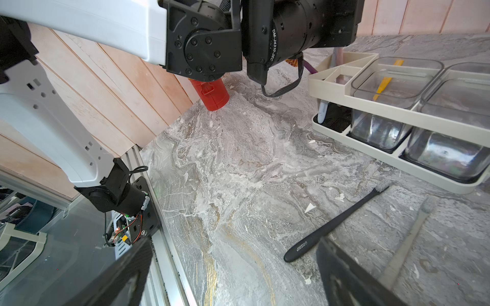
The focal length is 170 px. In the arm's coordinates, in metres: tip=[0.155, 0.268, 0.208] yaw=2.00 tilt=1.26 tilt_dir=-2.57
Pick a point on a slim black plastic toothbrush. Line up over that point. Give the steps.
Slim black plastic toothbrush: at (334, 224)
Going straight down, the gripper lands at: (297, 295)
Gap right in the picture ≈ 0.072 m
Gap up in the picture ≈ 0.074 m
Picture right, in the arm's axes = (cos(yaw), sin(yaw)) = (cos(2.00), sin(2.00)) = (-0.416, 0.909)
Picture up, in the arm's axes = (-sin(yaw), cos(yaw)) = (-0.909, -0.416)
Move = gap right · picture right + gap up · picture up = 0.072 · (-0.416, 0.909) + 0.074 · (-0.909, -0.416) = (-0.097, 0.035) m
Goal = tip + move = (0.155, 0.268) + (-0.097, 0.035) = (0.058, 0.303) m
Distance to move = √((-0.097)² + 0.035²) = 0.103 m
Already lined up (within 0.02 m)? 0.103 ≥ 0.02, so no
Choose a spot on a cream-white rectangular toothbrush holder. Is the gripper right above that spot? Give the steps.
Cream-white rectangular toothbrush holder: at (327, 89)
Going straight down, the gripper lands at: (297, 295)
Gap right in the picture ≈ 0.121 m
Gap up in the picture ≈ 0.232 m
Picture right, in the arm's axes = (cos(yaw), sin(yaw)) = (cos(2.00), sin(2.00)) = (-0.416, 0.909)
Picture up, in the arm's axes = (-sin(yaw), cos(yaw)) = (-0.909, -0.416)
Move = gap right · picture right + gap up · picture up = 0.121 · (-0.416, 0.909) + 0.232 · (-0.909, -0.416) = (-0.261, 0.013) m
Goal = tip + move = (0.155, 0.268) + (-0.261, 0.013) = (-0.106, 0.281) m
Distance to move = √((-0.261)² + 0.013²) = 0.261 m
Lined up (within 0.02 m)? 0.261 ≥ 0.02, so no
